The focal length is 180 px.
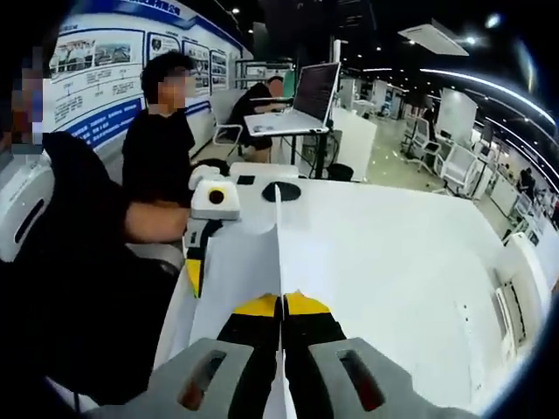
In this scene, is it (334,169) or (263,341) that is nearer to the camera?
(263,341)

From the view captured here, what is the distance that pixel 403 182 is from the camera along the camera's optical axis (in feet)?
7.816

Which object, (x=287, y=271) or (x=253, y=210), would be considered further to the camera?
(x=253, y=210)

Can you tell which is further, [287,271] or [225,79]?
[225,79]

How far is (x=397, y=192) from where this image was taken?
0.549 m

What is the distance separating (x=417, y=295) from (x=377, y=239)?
163 millimetres

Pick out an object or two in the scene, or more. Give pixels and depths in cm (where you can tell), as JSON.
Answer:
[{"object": "paper", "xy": [236, 271]}, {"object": "black mouse", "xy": [284, 189]}, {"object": "white table", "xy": [384, 253], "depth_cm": 34.6}, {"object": "laptop", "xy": [301, 100], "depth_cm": 70.2}, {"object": "printer", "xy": [524, 279]}]

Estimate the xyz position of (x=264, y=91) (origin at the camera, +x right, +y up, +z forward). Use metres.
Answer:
(-0.164, 1.226, 1.574)

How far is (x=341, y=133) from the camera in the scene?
1.703m

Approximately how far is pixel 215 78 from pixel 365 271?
12.565 feet

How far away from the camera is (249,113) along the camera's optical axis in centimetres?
161.6

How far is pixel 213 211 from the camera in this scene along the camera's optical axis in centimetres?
25.0

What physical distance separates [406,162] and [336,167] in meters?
2.505

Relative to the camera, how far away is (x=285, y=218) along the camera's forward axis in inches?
16.72

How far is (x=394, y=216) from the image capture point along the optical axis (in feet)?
1.463

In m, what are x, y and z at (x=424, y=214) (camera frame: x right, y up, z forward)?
(0.460, -0.008, 0.458)

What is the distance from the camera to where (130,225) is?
13.01 inches

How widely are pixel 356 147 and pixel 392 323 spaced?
1.920 m
